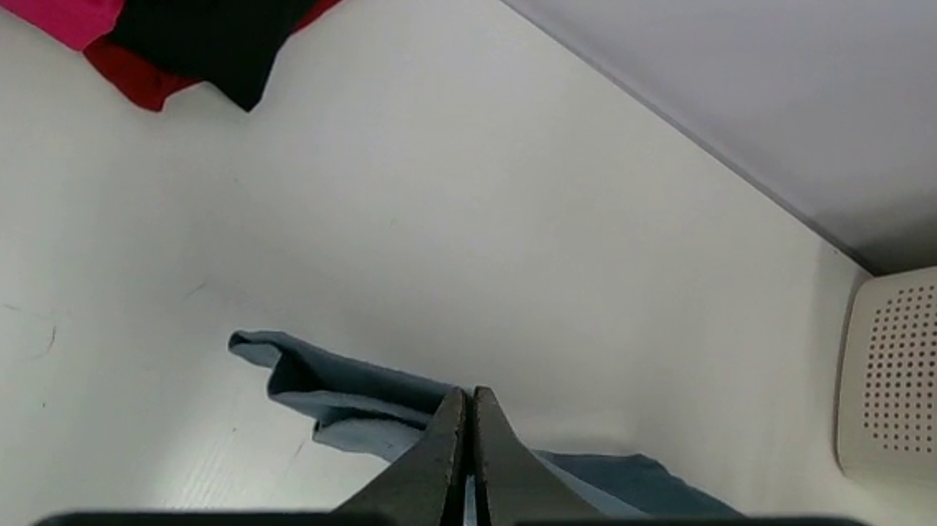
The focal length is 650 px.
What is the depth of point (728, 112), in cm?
60.9
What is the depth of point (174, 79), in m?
0.408
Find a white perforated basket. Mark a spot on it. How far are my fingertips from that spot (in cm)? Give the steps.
Where the fingertips would meet: at (467, 397), depth ≈ 14.9 cm
White perforated basket: at (916, 373), depth ≈ 62.1 cm
Ahead = object depth − fingertip depth = 62.1 − 14.9 = 47.2 cm
Right of the fingertips ≈ 43.0 cm
Down from the fingertips ≈ 3.4 cm
Distance = √(ahead² + right² + down²) = √(47.2² + 43.0² + 3.4²) = 63.9 cm
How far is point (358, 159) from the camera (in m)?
0.478
